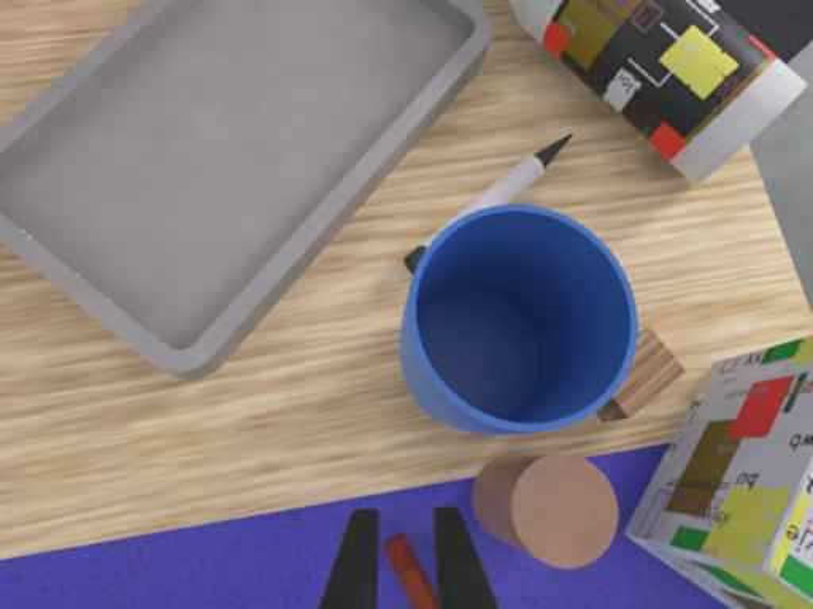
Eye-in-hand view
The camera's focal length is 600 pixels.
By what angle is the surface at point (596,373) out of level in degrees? 89
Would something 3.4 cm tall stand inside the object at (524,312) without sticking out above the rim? Yes.
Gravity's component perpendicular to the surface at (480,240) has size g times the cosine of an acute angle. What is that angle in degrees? 89
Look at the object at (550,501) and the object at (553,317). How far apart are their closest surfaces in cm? 0.7
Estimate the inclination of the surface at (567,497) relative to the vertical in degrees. 90
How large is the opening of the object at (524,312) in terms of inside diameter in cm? 6.0
